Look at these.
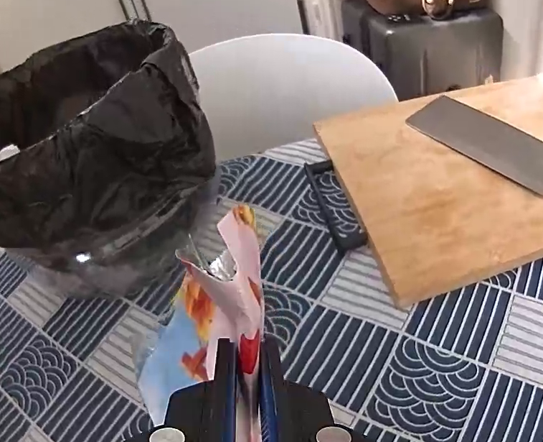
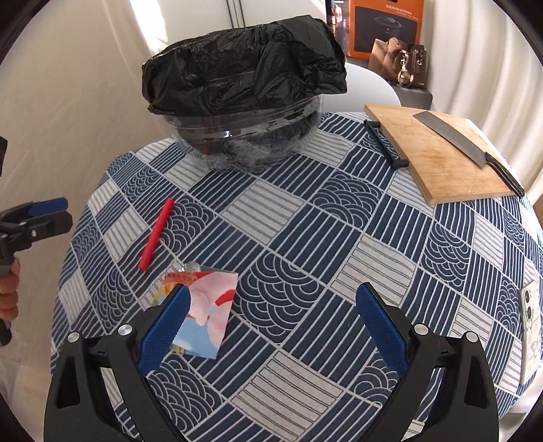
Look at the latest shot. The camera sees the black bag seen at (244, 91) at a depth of 16.3 centimeters.
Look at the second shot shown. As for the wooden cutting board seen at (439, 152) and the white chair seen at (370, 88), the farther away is the white chair.
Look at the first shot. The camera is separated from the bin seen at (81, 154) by 26.3 centimeters.
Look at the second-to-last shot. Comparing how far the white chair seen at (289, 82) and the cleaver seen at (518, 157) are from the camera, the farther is the white chair.
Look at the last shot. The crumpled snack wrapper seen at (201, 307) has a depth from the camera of 17.3 centimeters.
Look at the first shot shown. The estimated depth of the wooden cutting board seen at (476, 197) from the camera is 38.3 centimeters.
